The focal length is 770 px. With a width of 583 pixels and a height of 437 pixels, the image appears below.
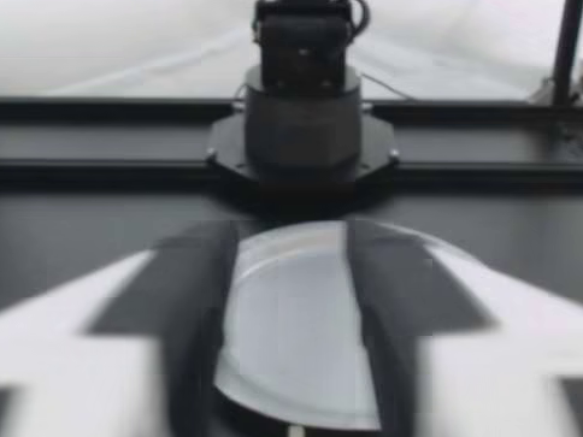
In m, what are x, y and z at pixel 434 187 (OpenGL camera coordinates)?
(0.144, 0.032, -0.777)

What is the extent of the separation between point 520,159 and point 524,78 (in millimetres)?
241

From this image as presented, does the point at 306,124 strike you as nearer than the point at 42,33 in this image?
Yes

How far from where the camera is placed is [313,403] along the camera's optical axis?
506 millimetres

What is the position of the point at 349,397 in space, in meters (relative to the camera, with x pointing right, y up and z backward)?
(0.039, -0.120, -0.515)

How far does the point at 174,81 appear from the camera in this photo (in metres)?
1.001

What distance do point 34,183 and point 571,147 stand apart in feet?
1.911

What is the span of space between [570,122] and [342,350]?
1.654 feet

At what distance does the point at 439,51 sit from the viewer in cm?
99.8

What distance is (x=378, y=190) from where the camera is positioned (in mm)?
769

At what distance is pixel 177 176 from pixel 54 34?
0.962 feet

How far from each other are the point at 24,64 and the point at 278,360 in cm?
59.4

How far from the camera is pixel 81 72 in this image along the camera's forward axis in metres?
0.974

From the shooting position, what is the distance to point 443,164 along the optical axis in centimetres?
79.1

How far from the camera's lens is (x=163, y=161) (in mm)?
815

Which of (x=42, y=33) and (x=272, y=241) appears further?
(x=42, y=33)

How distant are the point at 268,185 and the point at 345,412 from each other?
27.0cm

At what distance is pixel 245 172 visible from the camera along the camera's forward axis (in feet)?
2.367

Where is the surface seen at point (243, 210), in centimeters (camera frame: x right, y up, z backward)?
(-4.6, 0.8, -74.3)

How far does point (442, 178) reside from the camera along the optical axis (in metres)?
0.782
